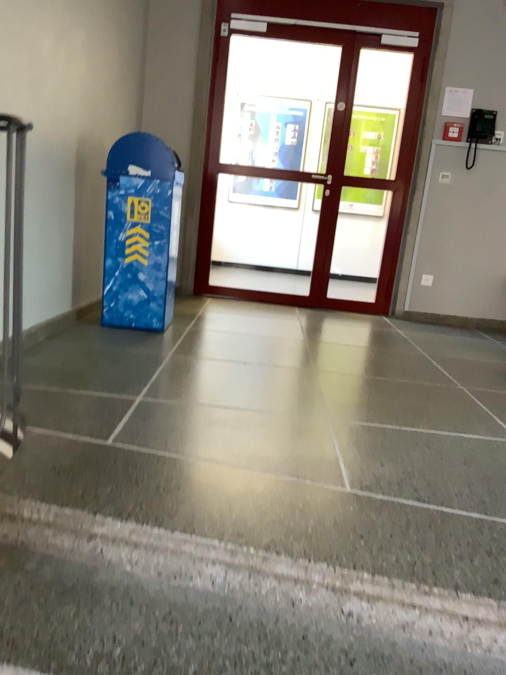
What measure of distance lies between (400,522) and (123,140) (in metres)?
2.61

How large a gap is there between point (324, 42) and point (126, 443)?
379cm

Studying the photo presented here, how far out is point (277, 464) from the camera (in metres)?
1.70

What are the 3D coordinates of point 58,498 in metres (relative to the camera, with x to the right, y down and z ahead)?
(-0.49, 0.42, 1.42)

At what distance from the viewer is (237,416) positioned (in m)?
2.05

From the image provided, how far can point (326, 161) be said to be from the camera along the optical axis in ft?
14.9

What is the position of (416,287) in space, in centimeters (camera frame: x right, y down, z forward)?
(136, -35, 468)

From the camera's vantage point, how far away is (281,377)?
2592mm

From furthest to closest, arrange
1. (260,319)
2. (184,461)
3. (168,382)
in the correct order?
(260,319) > (168,382) > (184,461)

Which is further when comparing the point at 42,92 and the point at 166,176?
the point at 166,176

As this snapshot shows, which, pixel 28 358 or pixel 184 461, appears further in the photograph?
pixel 28 358

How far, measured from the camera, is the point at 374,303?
4754 mm

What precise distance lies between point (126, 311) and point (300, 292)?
206cm

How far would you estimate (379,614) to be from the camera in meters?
1.26

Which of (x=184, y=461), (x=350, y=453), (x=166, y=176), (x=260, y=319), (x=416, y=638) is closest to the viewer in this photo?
(x=416, y=638)

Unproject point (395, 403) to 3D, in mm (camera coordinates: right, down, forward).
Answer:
(611, 313, 2404)

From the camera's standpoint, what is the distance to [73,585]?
1.33 meters

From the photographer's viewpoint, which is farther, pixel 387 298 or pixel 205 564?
pixel 387 298

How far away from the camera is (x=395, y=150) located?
4570mm

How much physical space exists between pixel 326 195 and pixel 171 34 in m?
1.72

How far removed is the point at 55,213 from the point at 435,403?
2065 mm

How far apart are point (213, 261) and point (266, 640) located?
3.81 meters

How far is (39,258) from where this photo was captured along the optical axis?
103 inches
